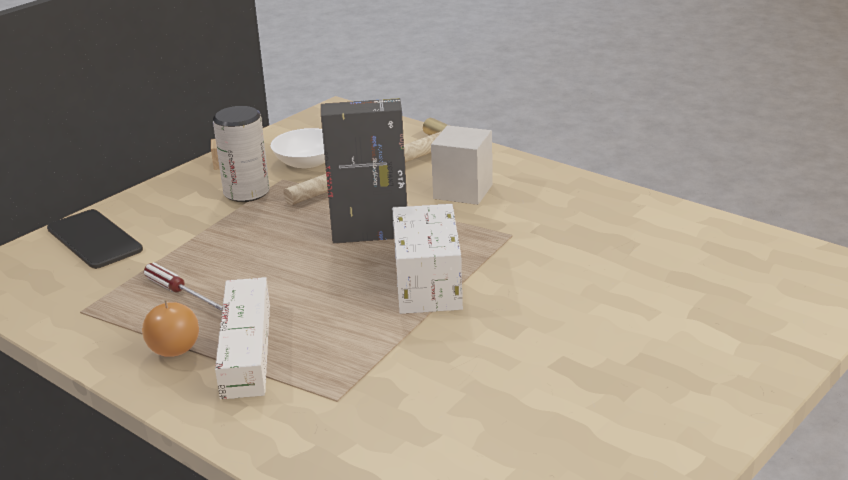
1. How far is the box at pixel 462,164 from me, looking through this camera? A rough figure will do. Reply in plain English.
Roughly 1.6 m.
2. What is the Euclidean distance between the box at pixel 462,164 and the point at 414,8? A rough figure will do. Reply in plain English.
Around 3.7 m, point to point.
3. Which object, the point at 414,8 or the screwdriver at pixel 173,282, has more distance to the camera? Reply in plain English.
The farther one is the point at 414,8.
4. the depth at the point at 260,358? A rough figure will do. Reply in plain English.
About 1.2 m from the camera.
5. What's the distance from my viewpoint to the point at 197,264? A rough figure will do. Reply in plain English.
About 1.5 m.
6. Relative to the camera, is the point at 313,152 nearer than the point at 338,207? Reply YES or NO.
NO
